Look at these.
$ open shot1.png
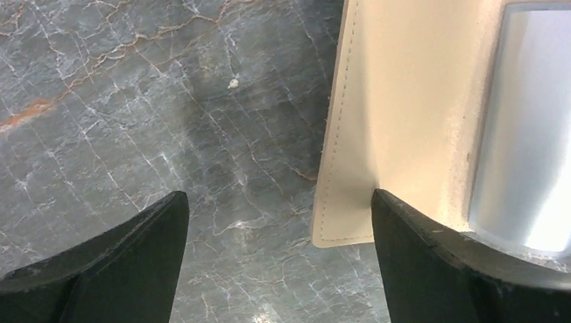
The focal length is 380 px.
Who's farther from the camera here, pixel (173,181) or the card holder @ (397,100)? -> pixel (173,181)
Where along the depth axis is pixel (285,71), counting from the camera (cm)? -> 15.7 cm
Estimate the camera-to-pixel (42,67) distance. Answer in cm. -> 15.6 cm
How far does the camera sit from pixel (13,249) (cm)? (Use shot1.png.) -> 18.0 cm
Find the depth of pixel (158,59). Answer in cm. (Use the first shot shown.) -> 15.6 cm
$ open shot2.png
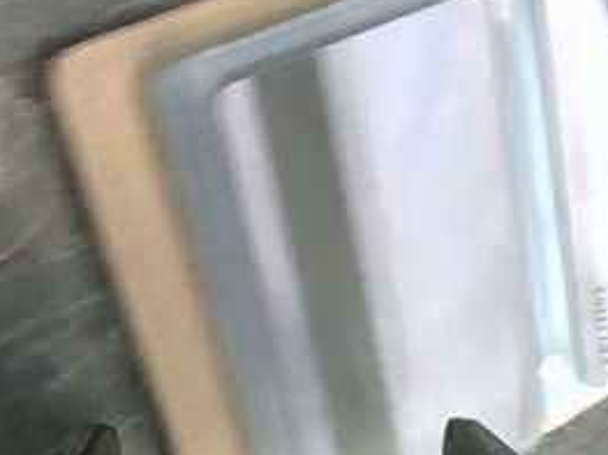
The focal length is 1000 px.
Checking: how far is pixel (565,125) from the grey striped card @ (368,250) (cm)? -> 4.7 cm
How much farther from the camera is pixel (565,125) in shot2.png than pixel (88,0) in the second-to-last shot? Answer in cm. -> 3.1 cm
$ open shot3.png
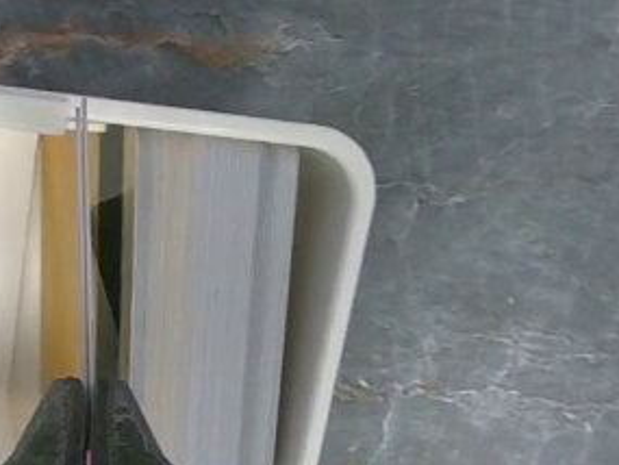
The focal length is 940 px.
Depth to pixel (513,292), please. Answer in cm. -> 30.2 cm
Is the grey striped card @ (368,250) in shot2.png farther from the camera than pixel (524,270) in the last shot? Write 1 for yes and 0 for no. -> 0
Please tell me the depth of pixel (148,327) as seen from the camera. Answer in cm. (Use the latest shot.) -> 20.8 cm
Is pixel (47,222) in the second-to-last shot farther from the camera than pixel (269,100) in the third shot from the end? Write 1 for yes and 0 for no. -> 0
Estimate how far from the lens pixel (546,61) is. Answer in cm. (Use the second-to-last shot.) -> 17.5 cm
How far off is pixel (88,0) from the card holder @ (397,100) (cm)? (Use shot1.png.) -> 12.9 cm
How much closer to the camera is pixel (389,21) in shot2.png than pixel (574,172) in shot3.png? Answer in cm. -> 14.4 cm
